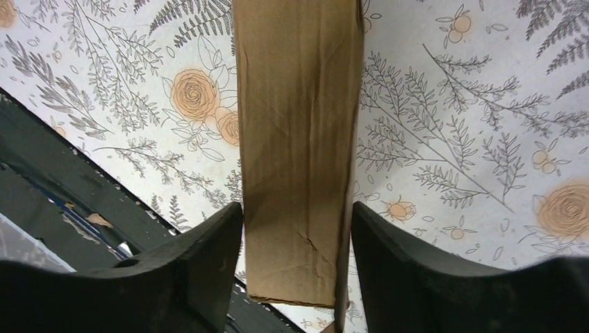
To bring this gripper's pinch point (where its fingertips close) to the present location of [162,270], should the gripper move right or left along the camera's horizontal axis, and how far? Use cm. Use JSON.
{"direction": "left", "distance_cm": 2.9}

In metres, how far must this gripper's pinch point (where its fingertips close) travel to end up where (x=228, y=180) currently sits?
0.12

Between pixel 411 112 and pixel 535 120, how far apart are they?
3.13 inches

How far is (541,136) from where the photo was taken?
0.20m

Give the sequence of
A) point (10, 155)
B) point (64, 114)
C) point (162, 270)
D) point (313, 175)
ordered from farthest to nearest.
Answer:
point (10, 155) → point (64, 114) → point (313, 175) → point (162, 270)

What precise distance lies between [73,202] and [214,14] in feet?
0.74

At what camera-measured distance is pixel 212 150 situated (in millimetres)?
246

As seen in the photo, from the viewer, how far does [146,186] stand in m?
0.27

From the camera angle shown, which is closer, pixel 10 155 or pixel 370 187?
pixel 370 187

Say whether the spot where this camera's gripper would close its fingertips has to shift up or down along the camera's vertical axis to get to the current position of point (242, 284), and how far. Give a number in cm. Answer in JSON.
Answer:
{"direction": "down", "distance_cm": 9.0}

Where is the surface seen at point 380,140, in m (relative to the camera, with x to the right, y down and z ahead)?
(0.061, -0.022, 0.220)

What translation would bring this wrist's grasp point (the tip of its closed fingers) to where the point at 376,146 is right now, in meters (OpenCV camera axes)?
(0.059, -0.035, 0.072)

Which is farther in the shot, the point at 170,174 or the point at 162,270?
the point at 170,174

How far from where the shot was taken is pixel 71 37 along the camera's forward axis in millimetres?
236

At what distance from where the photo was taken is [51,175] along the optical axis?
28.2 centimetres

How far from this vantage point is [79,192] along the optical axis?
11.16 inches

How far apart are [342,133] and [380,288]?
0.06 m

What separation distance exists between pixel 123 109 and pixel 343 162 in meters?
0.21

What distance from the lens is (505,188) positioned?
0.704 feet

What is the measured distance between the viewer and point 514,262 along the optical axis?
231 millimetres

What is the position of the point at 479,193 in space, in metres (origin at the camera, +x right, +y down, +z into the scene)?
(0.134, 0.018, 0.219)

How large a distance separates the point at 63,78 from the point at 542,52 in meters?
0.35

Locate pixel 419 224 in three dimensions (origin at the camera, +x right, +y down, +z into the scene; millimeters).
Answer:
(96, 43, 235)

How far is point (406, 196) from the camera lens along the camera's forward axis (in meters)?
0.23

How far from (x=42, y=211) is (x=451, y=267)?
36.8cm

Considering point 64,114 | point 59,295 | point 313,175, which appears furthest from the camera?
point 64,114

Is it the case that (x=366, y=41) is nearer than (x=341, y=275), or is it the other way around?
(x=341, y=275)
